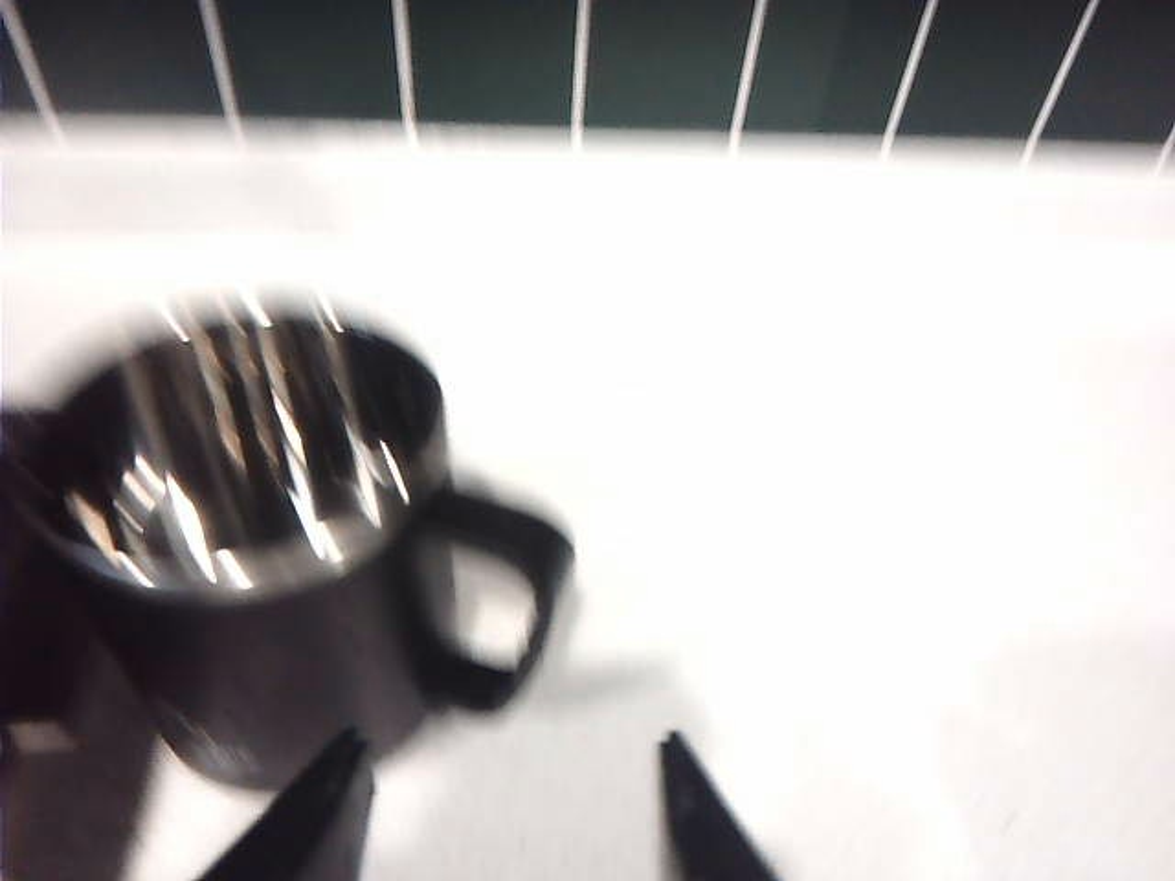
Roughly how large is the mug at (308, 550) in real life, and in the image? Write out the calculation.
Actual size ~ 11.6 cm
Edge pixels: (170, 334), (418, 722)
Size in pixels = sqrt((418 - 170)**2 + (722 - 334)**2) = 460 px
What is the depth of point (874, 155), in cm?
41.0
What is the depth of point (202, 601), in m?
0.15
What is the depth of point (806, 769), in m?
0.24
